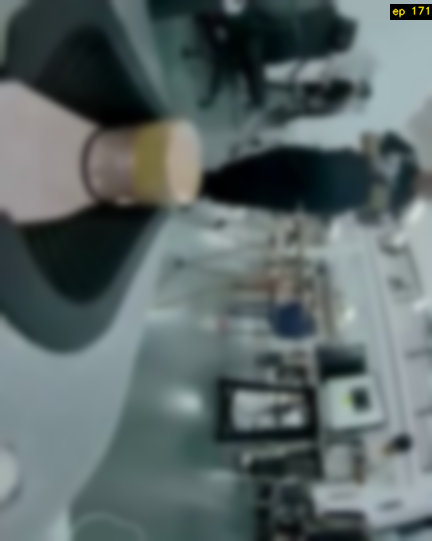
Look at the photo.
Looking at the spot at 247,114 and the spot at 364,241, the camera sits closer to the spot at 247,114.
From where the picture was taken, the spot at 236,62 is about 1.34 m away.
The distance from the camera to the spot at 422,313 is 4.94 m.
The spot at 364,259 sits 5.28 m from the camera.
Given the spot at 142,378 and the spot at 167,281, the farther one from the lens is the spot at 167,281.
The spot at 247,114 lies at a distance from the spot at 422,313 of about 5.88 m.
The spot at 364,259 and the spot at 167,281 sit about 5.32 m from each other.
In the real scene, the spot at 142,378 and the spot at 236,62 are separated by 1.89 m, point to point.
